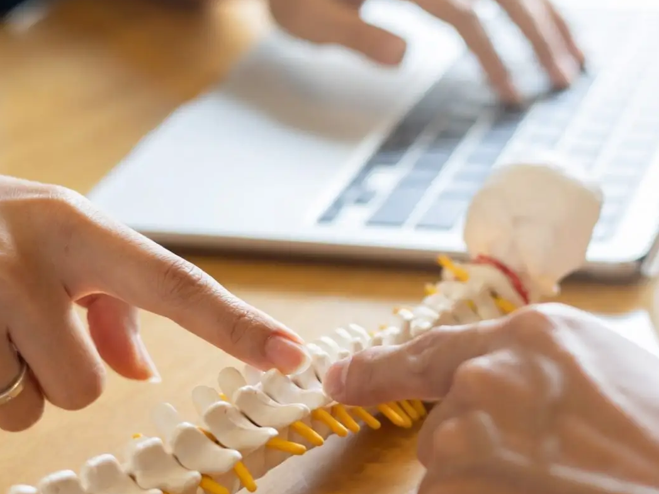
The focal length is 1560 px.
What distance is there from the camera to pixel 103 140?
1.05 metres

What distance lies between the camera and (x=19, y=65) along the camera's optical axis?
1185 millimetres

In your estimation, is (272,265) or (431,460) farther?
(272,265)

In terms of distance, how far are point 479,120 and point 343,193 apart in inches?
5.4

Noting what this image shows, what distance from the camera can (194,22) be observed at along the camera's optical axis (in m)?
1.27

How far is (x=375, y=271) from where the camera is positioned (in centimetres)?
87

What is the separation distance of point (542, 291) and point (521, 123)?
0.26m

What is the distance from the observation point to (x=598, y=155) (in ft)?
3.13

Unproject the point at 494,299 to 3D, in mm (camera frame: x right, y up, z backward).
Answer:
(80, -26, -753)

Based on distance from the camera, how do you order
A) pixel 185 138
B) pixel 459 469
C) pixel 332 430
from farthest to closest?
pixel 185 138 → pixel 332 430 → pixel 459 469

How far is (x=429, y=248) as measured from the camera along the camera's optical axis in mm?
851

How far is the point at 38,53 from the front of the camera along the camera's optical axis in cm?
121

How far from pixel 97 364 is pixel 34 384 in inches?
1.2

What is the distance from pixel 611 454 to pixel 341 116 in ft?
1.71

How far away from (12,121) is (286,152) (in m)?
0.22

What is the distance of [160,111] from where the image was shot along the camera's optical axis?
1.10m

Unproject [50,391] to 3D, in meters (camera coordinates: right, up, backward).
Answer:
(-0.12, -0.06, -0.69)

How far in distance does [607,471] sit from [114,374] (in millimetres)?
303

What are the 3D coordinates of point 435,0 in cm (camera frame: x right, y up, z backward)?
(7, 17, -107)

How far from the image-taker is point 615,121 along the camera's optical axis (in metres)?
1.00

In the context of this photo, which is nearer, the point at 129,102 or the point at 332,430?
the point at 332,430

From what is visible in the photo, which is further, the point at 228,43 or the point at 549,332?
the point at 228,43

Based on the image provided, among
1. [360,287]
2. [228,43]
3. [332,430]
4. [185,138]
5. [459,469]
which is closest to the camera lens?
[459,469]
